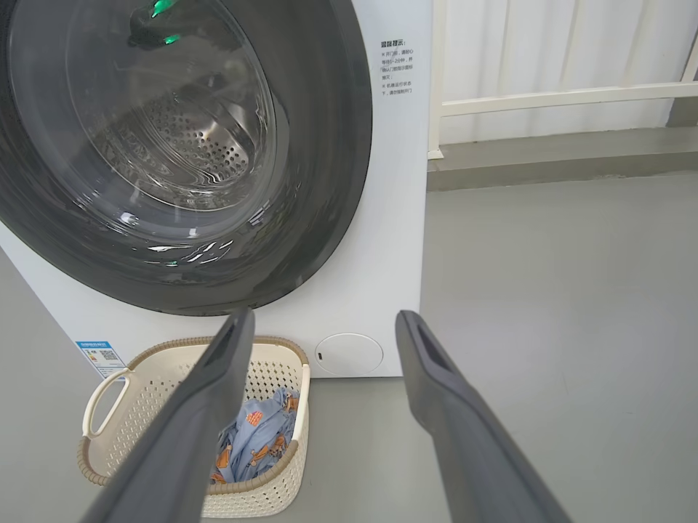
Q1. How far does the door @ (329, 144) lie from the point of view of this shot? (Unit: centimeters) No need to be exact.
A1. 34 cm

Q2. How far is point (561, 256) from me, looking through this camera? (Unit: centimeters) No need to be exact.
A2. 86 cm

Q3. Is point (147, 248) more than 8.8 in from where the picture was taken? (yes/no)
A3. Yes

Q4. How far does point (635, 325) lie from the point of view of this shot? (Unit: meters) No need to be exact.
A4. 0.68 m

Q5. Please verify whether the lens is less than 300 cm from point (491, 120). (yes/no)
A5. Yes

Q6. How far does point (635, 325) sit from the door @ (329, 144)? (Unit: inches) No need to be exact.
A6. 26 in

